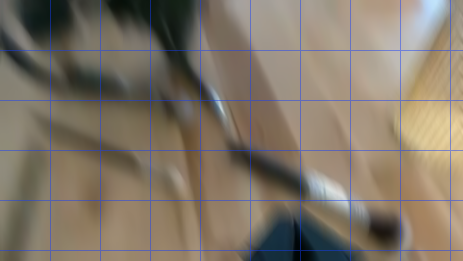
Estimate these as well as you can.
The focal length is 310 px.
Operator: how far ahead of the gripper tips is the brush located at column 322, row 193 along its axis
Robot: roughly 100 millimeters
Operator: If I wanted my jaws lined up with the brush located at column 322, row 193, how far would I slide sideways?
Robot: right: 28 millimeters
